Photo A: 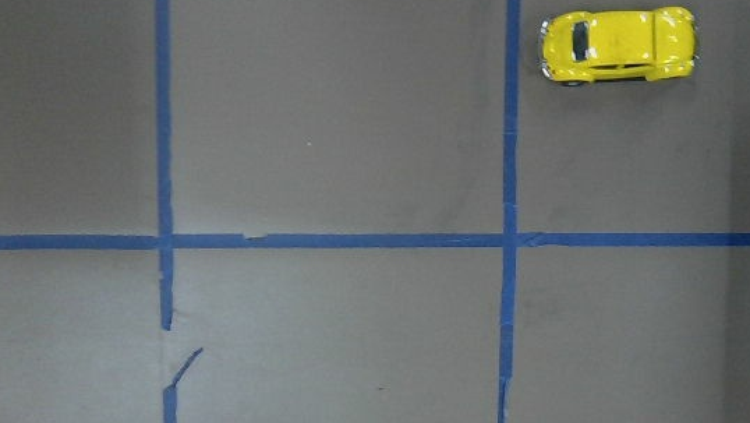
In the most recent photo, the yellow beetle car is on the right.
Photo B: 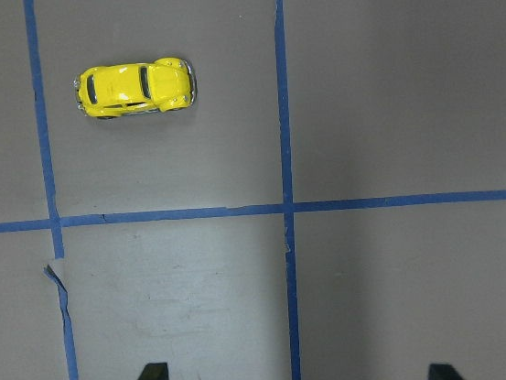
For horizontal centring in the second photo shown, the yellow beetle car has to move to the right.
